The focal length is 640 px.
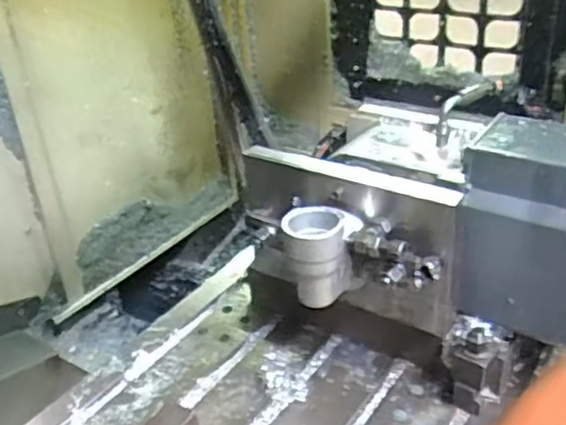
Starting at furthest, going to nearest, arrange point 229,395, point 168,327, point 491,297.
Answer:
point 168,327 > point 229,395 > point 491,297

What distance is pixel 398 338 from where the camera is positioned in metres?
0.90

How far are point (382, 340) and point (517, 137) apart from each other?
0.35m

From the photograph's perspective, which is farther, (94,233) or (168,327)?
(94,233)

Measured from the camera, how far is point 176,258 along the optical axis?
189.1 centimetres

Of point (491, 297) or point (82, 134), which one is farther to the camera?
point (82, 134)

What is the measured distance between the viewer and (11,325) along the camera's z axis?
147.0 centimetres

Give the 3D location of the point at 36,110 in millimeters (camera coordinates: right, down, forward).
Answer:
(-529, -218, 1393)

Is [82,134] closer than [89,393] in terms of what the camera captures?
No

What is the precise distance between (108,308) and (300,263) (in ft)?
3.28

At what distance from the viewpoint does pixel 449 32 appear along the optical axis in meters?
1.51

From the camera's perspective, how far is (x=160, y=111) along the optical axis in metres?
1.71

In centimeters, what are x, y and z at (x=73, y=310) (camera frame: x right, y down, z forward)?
(-50.8, 23.6, 157.4)

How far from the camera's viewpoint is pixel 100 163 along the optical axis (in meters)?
1.58

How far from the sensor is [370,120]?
91.6cm

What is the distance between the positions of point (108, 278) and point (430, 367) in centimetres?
101.0

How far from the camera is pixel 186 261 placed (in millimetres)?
1912

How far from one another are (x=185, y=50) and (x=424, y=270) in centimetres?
116.5

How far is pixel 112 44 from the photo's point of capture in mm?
1527

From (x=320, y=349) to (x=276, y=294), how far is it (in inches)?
4.19

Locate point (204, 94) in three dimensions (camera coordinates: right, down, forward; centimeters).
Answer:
(-21.9, -32.7, 179.5)

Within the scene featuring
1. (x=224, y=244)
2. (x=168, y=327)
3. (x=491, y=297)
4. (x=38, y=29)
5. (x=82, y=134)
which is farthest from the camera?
(x=224, y=244)

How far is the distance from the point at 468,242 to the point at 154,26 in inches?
44.51
